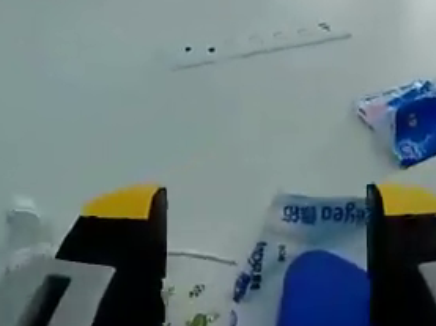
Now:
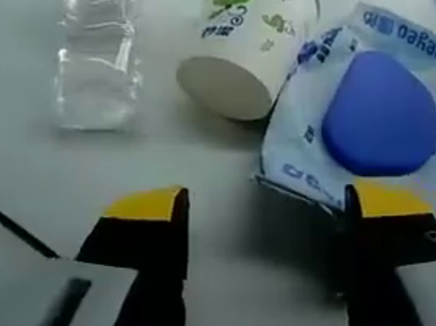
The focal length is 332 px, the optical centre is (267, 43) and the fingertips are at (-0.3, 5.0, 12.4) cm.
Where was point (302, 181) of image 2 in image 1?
out of view
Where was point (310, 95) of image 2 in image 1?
out of view
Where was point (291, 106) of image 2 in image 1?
out of view
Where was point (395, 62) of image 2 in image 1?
[327, 253]
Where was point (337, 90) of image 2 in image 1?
[279, 314]
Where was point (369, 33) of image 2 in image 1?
[294, 231]
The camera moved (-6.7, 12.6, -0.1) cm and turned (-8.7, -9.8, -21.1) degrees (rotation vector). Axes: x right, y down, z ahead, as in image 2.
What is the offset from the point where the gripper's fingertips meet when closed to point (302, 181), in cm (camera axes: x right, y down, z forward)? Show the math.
Same point in image 1: out of view, so can't triangulate
Depth by eye ≈ 12.8 cm
Right of the camera ≈ 1.4 cm
Down from the camera ≈ 5.7 cm
Offset = (right, down, depth) - fingertips = (1.4, 5.7, 12.8) - (-0.3, 5.0, 12.4) = (1.7, 0.7, 0.4) cm
Between the fingers? yes
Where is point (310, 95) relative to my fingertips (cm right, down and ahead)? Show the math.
Same point in image 1: out of view, so can't triangulate
Depth by eye ≈ 18.7 cm
Right of the camera = (x - centre x) · depth / focal length = (310 - 267) · 18.7 / 332 = 2.4 cm
Down from the camera = (y - centre y) · depth / focal length = (95 - 43) · 18.7 / 332 = 2.9 cm
Offset = (right, down, depth) - fingertips = (2.4, 2.9, 18.7) - (-0.3, 5.0, 12.4) = (2.7, -2.1, 6.3) cm
Between the fingers? no
